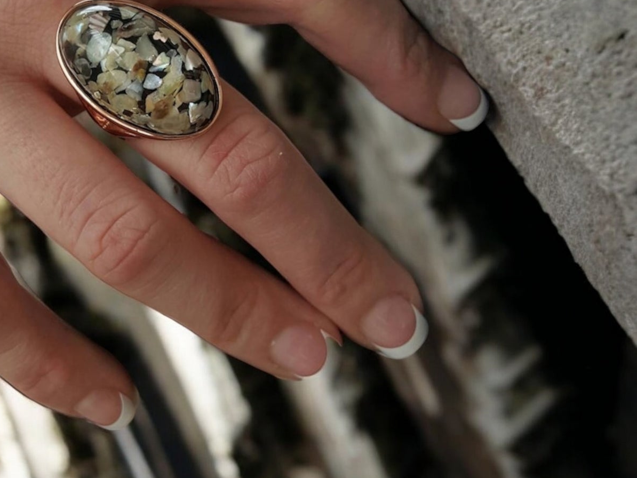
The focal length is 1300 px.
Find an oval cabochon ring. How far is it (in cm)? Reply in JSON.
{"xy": [138, 70], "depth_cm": 20.7}
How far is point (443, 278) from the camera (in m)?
0.24
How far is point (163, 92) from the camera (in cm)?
20.8
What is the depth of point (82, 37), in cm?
20.9
